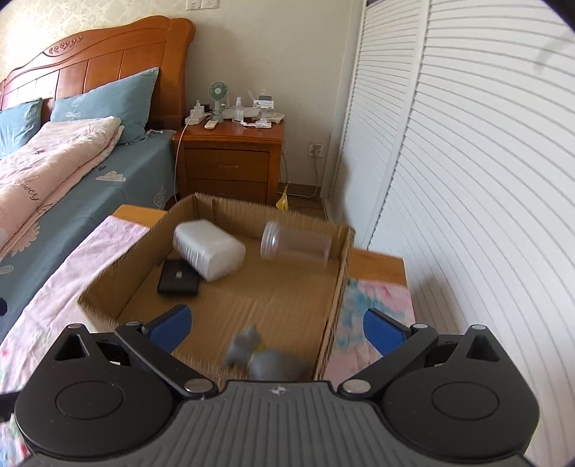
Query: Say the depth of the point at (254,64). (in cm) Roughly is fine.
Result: 113 centimeters
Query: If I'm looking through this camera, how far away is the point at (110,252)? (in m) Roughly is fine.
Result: 0.38 meters
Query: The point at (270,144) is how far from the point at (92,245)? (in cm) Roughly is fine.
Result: 83 centimeters
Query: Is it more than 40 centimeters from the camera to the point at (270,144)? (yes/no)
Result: Yes
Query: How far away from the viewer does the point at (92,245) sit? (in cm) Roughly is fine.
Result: 39 centimeters
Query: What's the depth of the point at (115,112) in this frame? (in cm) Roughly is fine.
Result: 92 centimeters
